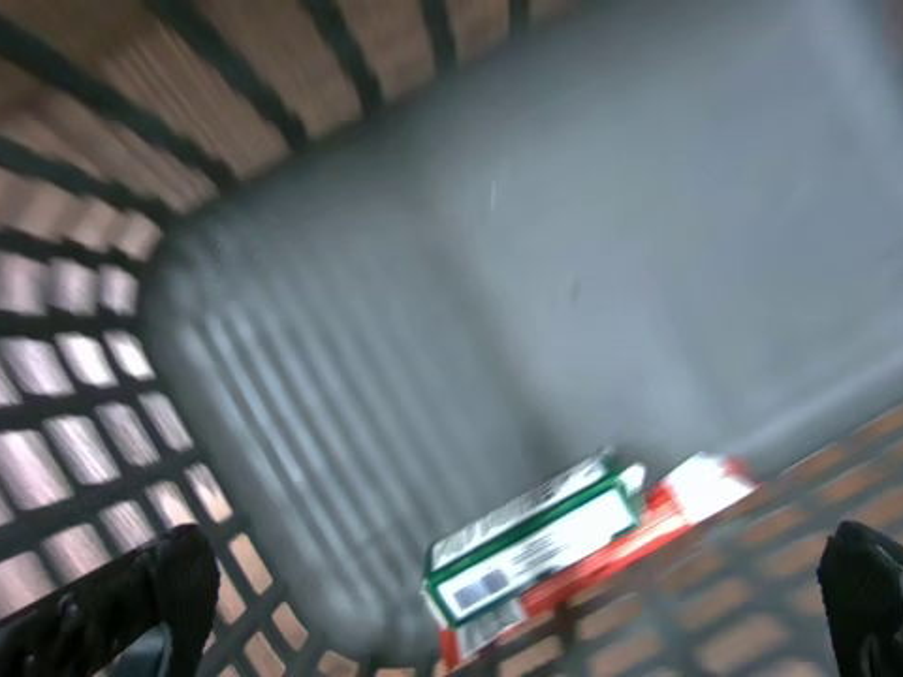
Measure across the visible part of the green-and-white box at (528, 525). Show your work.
Real size ≈ 3.7 cm
Edge pixels: (514, 499), (555, 573)
Size in the image = √((555 - 514)² + (573 - 499)²) = 85 px
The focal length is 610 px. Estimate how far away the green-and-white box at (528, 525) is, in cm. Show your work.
Depth = focal length · real size / size in the image = 610 · 3.7 / 85 = 26.6 cm
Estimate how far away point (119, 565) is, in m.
0.077
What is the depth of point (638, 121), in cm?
27.9
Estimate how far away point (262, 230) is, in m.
0.278
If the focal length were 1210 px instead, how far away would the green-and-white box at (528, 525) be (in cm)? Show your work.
Depth = focal length · real size / size in the image = 1210 · 3.7 / 85 = 52.7 cm
